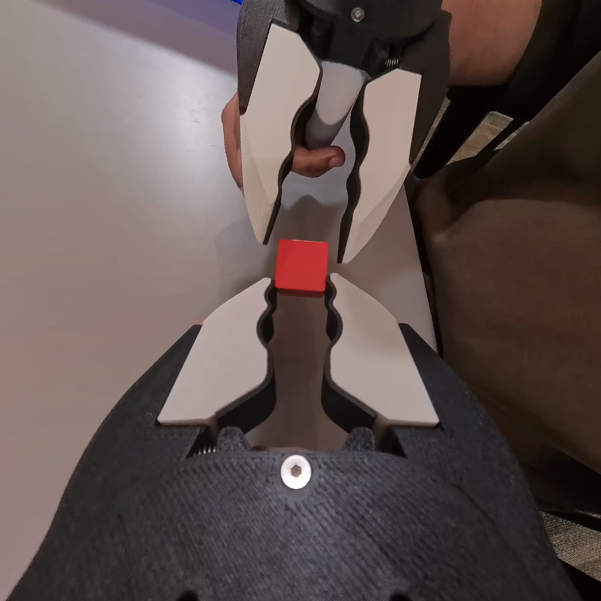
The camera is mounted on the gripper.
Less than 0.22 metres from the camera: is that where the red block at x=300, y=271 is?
yep
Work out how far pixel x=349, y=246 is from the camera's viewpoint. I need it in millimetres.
124 millimetres
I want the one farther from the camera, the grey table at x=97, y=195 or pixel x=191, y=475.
the grey table at x=97, y=195
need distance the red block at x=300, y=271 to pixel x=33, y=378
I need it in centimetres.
16.2 centimetres
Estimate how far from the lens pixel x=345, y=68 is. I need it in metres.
0.132 metres
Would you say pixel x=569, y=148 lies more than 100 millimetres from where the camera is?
yep
